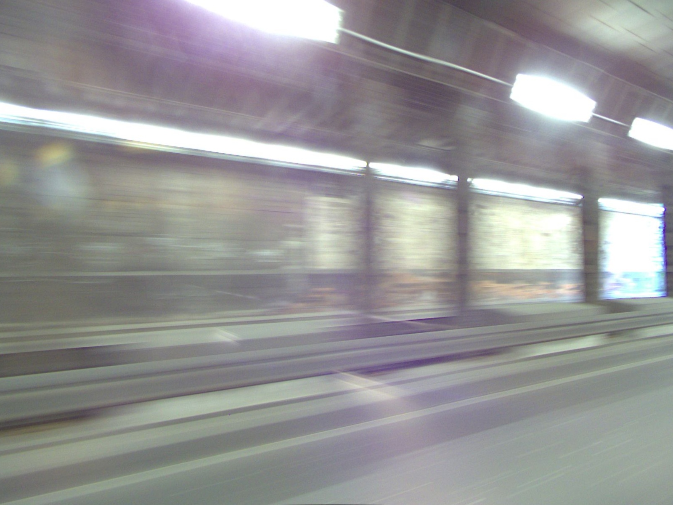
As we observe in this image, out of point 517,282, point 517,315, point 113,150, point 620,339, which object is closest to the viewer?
point 517,315

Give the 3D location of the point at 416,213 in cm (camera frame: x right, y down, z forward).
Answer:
(266, -126, 1379)

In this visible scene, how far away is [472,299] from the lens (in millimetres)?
6003

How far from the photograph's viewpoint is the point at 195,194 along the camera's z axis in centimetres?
1007

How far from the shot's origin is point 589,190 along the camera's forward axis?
7739 millimetres

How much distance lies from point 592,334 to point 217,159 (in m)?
8.82

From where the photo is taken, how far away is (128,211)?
367 inches

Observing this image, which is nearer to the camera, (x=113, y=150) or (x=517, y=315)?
(x=517, y=315)

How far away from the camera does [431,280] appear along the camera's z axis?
13.9 metres

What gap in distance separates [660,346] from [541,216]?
35.2ft

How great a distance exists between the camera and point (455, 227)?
600 centimetres

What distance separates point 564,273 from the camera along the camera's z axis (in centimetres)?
1788

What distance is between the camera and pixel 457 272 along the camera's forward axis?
601cm

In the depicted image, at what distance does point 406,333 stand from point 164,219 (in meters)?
6.38

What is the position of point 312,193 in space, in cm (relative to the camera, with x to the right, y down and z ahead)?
(-69, -161, 1183)

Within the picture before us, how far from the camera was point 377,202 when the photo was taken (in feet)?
17.0

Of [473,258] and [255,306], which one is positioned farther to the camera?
[255,306]

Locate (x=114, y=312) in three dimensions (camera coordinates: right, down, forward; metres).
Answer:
(-4.87, 1.26, 9.08)

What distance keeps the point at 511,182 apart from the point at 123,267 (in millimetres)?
13154

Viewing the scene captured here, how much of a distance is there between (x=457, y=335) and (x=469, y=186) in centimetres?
209

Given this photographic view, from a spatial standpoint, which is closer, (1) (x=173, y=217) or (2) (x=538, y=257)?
(1) (x=173, y=217)

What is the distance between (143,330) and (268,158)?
16.5 ft

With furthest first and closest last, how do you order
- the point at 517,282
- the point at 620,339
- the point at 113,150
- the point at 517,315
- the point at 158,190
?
the point at 517,282
the point at 158,190
the point at 113,150
the point at 620,339
the point at 517,315
